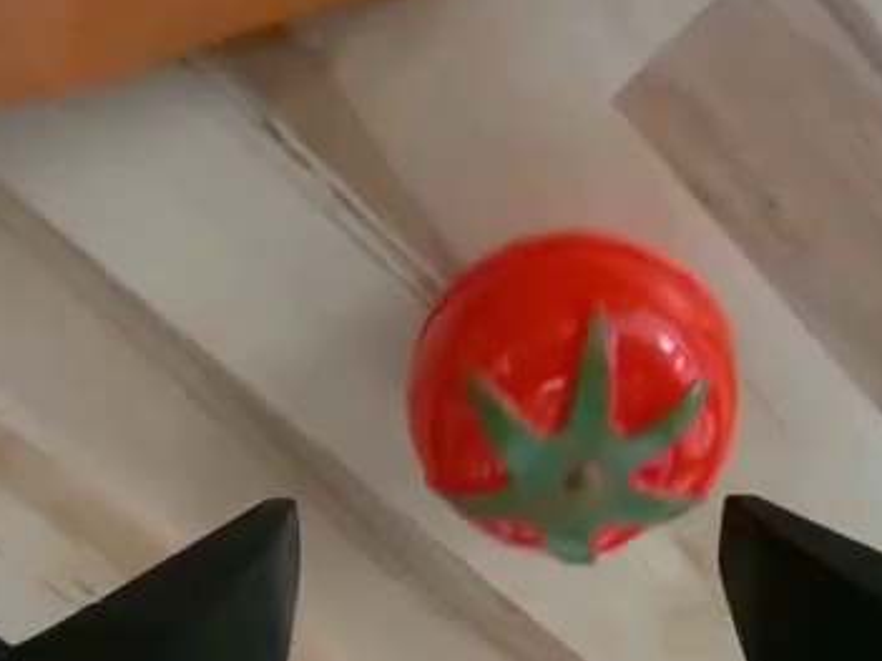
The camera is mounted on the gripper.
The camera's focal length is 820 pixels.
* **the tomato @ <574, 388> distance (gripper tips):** 2 centimeters
